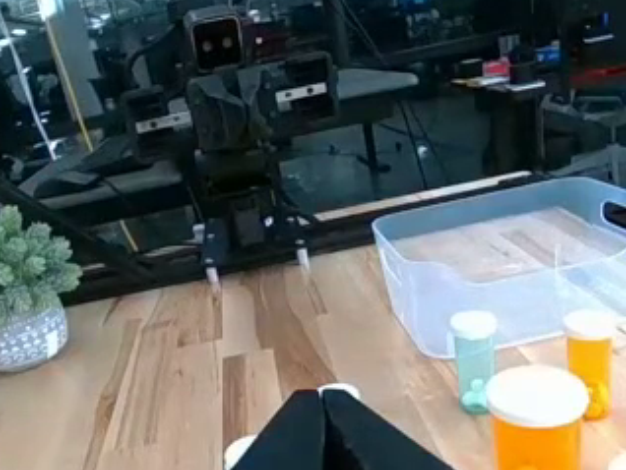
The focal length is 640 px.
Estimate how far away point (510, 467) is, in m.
0.30
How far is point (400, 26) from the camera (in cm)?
334.3
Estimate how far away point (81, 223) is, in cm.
106.8
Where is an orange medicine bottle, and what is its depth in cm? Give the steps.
Location: (536, 394)
Edges: (495, 444), (579, 444)
Apparent size = 579 - 495 = 84 px
Real size: about 3.7 cm
Distance = focal length * real size / apparent size = 640 * 3.7 / 84 = 28.2 cm
